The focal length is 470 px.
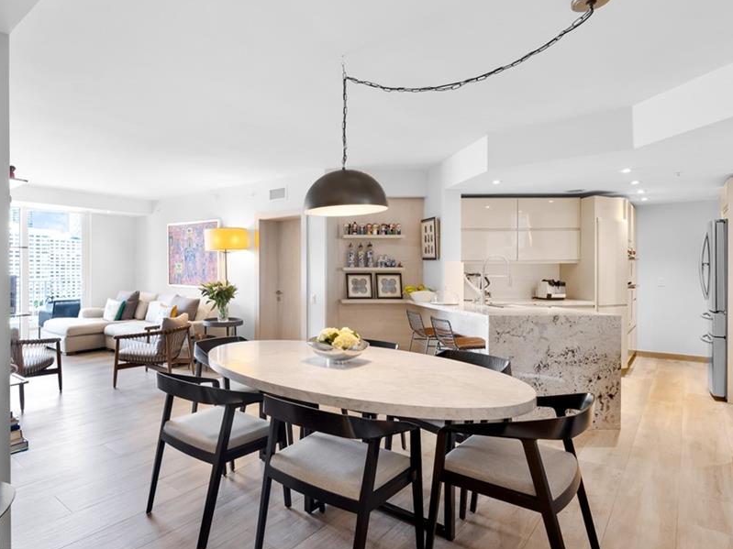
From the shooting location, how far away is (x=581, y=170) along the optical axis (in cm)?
468

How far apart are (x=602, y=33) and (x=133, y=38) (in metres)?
2.33

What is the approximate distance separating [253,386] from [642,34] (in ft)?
8.43

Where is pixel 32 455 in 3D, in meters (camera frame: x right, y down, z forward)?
(-2.33, 1.25, 2.82)

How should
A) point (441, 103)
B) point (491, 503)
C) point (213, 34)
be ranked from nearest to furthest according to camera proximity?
point (213, 34) → point (491, 503) → point (441, 103)

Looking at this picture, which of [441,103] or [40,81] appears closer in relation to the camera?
[40,81]

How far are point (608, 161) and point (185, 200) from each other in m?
5.62

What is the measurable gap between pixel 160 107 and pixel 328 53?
146 cm

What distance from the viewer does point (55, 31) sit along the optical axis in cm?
206

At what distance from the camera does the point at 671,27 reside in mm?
2655

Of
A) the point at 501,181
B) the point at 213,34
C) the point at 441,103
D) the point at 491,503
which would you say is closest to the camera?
the point at 213,34

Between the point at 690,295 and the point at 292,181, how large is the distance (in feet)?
17.6

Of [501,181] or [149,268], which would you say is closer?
[501,181]

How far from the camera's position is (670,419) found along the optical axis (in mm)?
4589

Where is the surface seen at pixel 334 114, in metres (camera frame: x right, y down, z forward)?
(-0.32, -1.22, 3.64)

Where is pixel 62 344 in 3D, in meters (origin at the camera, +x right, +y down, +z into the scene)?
(-4.46, 1.01, 6.03)

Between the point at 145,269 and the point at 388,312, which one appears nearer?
the point at 388,312

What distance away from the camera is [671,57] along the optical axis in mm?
3035

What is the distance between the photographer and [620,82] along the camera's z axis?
133 inches

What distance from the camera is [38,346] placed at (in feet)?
14.7

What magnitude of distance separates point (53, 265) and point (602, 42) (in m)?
7.65

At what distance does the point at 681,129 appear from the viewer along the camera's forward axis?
11.6 feet

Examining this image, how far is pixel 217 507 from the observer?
2.44 meters
